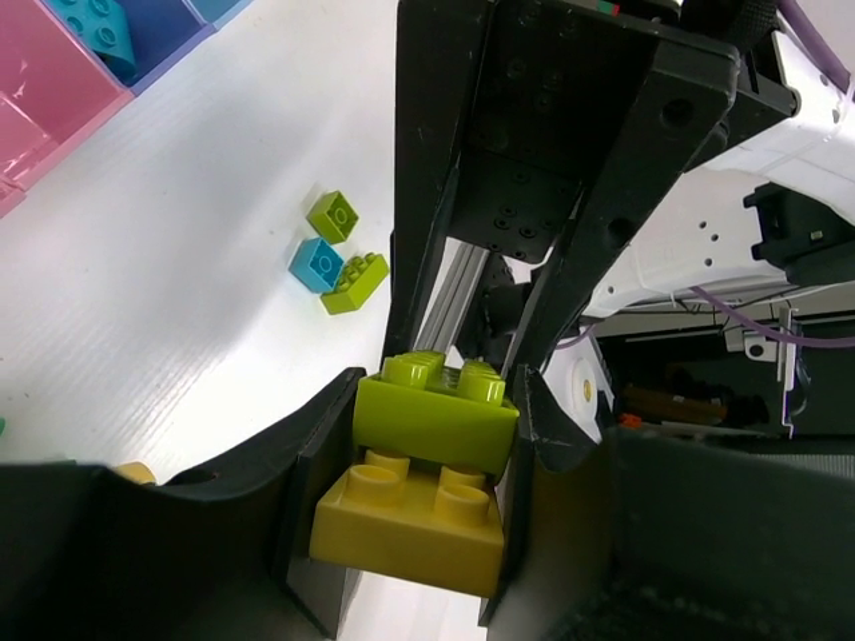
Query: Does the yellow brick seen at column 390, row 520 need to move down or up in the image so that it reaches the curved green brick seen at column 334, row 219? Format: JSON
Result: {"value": "up"}
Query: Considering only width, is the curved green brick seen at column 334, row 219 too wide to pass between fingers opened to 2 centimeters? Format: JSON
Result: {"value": true}
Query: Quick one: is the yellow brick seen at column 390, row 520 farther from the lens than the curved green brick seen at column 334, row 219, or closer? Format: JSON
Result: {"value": "closer"}
